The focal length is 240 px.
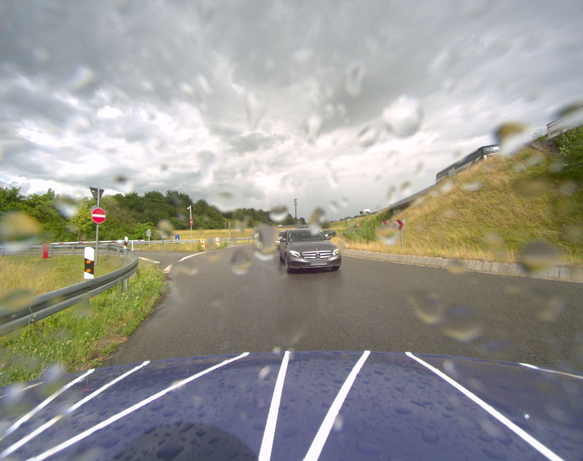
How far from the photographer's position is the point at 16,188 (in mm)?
31580

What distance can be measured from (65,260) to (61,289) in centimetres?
817

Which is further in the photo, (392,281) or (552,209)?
(552,209)

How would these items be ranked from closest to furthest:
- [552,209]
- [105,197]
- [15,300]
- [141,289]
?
[141,289], [15,300], [552,209], [105,197]

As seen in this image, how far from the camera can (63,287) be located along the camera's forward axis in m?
8.02

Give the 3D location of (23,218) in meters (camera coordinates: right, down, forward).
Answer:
(-36.09, -1.62, 31.07)

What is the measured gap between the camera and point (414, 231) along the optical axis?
1478 centimetres

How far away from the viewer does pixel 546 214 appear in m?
10.1

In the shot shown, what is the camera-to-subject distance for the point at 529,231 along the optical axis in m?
9.76

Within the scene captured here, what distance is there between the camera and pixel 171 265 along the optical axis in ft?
37.0

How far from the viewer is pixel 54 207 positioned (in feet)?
110

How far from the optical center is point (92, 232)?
34.8m

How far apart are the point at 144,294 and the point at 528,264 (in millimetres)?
10518

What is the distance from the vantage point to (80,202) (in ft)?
104

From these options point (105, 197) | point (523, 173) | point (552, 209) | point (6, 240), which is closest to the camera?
point (552, 209)

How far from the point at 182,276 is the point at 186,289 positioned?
215cm

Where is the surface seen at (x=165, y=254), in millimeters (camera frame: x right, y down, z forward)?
(-9450, 1812, 17462)

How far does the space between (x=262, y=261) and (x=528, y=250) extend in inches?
423

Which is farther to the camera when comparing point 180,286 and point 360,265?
point 360,265

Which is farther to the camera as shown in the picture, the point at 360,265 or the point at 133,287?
the point at 360,265

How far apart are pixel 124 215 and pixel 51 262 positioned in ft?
99.1

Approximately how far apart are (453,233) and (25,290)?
17245 millimetres

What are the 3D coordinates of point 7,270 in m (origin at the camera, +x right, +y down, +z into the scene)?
(-12.45, 1.74, 10.08)
